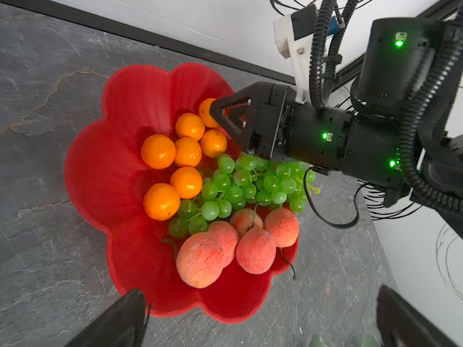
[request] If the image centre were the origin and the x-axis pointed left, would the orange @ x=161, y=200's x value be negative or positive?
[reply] positive
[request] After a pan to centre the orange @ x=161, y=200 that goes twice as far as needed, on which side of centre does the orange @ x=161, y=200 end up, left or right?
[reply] right
